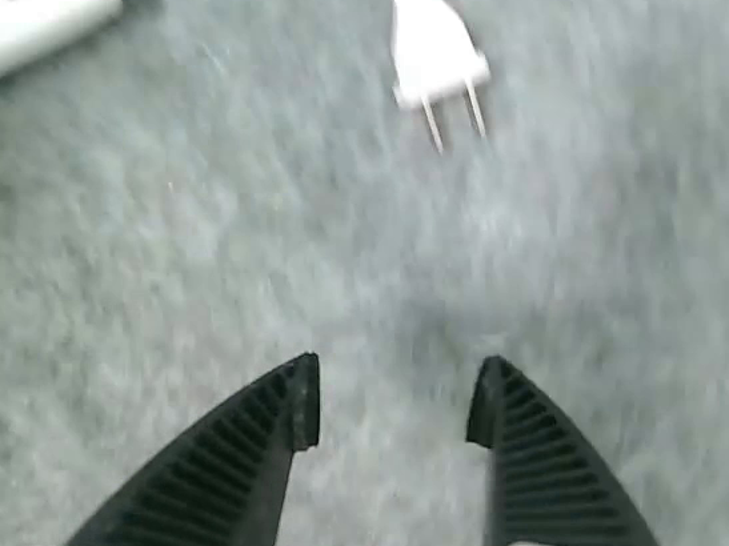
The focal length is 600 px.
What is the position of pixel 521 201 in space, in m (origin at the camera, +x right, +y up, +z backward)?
(0.047, 0.021, -0.179)

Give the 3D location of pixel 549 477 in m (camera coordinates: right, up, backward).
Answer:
(0.029, -0.032, -0.093)

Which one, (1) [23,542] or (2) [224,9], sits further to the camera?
(1) [23,542]

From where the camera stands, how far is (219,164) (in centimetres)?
16.7

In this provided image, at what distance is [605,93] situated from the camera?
17.5 centimetres

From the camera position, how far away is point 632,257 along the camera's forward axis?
0.187 meters

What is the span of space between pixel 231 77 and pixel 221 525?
119 mm

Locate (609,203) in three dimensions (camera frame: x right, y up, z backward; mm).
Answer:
(74, 21, -182)

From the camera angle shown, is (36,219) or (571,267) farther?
(571,267)

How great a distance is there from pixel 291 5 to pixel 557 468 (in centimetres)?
13.1

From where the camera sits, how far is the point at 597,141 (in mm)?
178

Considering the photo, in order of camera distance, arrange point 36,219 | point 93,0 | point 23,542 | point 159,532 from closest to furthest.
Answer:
point 159,532, point 93,0, point 36,219, point 23,542

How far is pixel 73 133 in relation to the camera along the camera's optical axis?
16.1 centimetres

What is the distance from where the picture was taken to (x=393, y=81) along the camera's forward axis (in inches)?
6.59

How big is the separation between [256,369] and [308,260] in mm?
37

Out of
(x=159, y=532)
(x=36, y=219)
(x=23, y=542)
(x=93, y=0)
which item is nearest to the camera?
(x=159, y=532)

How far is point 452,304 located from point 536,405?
2.87 inches

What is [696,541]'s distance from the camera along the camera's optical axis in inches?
8.42

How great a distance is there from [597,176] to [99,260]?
0.481 feet

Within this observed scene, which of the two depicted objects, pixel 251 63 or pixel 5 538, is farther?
pixel 5 538

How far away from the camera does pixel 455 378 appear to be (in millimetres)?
189

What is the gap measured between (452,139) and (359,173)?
2.9 cm

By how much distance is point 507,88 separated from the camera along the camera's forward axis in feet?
0.563
